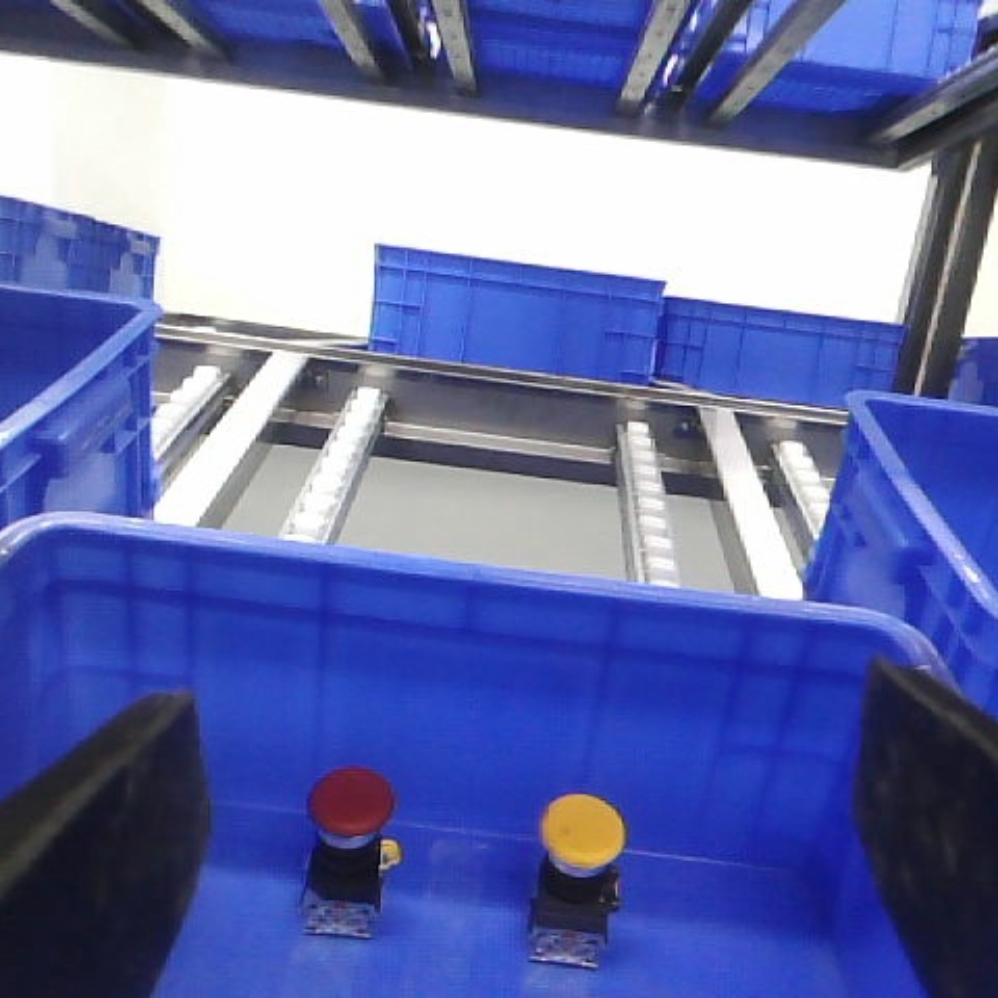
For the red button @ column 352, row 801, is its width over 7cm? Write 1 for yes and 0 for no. 0
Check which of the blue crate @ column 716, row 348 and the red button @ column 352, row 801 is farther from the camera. the blue crate
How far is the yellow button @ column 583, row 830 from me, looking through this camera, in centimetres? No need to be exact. 46cm
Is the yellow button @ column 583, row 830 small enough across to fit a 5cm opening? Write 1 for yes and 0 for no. 1
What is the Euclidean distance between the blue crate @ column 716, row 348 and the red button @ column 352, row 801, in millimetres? 1518mm
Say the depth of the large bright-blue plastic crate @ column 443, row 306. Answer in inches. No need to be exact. 59in
